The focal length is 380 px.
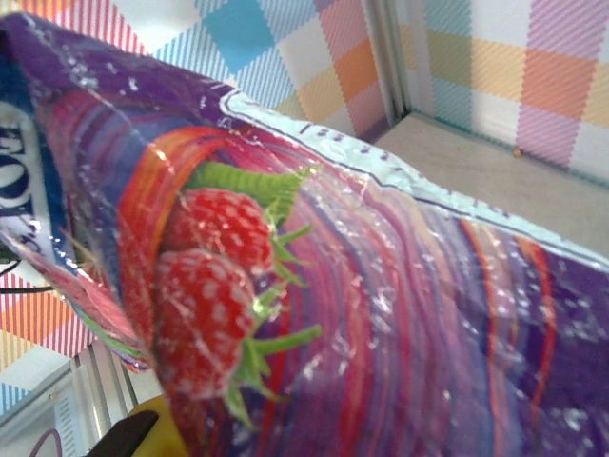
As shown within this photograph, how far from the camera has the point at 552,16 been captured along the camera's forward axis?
446 millimetres

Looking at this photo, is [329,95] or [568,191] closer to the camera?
[568,191]

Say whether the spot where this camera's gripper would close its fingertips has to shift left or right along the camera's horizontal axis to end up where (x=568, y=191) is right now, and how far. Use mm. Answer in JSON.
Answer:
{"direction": "right", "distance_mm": 385}

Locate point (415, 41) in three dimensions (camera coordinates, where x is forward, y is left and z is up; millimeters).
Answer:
(651, -202, 330)

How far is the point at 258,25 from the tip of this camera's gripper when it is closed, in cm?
57.8

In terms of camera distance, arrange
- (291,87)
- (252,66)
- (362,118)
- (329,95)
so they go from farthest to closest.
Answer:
1. (362,118)
2. (329,95)
3. (291,87)
4. (252,66)

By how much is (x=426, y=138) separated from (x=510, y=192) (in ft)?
0.636

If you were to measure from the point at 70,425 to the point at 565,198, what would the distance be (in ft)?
2.724

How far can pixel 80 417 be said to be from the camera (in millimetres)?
596

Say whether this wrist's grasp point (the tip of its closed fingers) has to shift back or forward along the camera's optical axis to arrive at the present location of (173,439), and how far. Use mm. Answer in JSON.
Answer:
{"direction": "back", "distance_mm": 35}

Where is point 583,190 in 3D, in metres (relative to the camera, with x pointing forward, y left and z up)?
(0.527, -0.404, 0.055)

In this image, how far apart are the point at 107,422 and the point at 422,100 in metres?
0.793

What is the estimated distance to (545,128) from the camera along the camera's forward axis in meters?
0.553

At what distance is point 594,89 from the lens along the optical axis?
46.3 cm

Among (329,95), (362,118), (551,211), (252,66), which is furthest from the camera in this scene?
(362,118)

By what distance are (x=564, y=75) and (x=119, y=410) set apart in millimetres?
795

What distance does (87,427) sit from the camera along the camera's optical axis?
0.581 m

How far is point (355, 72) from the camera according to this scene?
0.702m

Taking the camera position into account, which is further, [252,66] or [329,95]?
[329,95]

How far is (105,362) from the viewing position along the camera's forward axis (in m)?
0.649

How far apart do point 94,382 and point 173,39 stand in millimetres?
560

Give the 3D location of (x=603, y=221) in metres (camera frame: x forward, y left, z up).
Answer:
(0.491, -0.402, 0.011)

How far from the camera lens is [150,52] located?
49.2 centimetres

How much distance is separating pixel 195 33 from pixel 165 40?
0.044 metres

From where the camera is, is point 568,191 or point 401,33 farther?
point 401,33

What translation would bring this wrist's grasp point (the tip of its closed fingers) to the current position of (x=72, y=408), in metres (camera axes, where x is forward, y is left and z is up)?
(0.520, 0.377, -0.261)

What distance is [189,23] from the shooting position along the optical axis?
50.1cm
